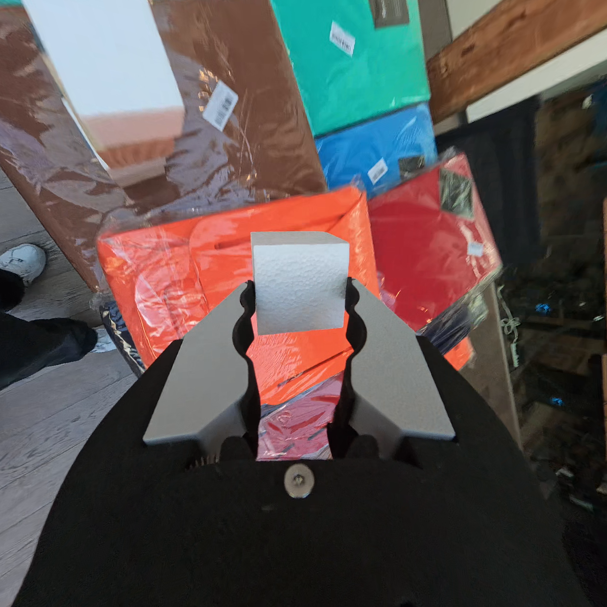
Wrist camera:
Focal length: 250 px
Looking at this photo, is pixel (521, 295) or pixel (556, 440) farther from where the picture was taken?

pixel (556, 440)

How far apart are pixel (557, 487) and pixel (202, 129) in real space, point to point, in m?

about 5.59m

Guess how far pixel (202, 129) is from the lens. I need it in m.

about 0.31m

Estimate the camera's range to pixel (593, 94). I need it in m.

about 2.71m

